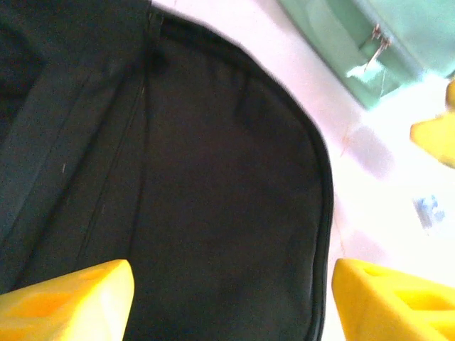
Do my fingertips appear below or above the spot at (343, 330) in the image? In the image, the fingertips are above the spot at (343, 330).
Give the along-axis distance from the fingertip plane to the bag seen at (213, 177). Estimated 135mm.
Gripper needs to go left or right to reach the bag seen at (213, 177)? Left!
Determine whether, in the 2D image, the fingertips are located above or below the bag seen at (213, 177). The fingertips appear below the bag seen at (213, 177) in the 2D image.
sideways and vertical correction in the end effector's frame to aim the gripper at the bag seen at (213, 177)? Move the gripper 14mm left and 34mm down.
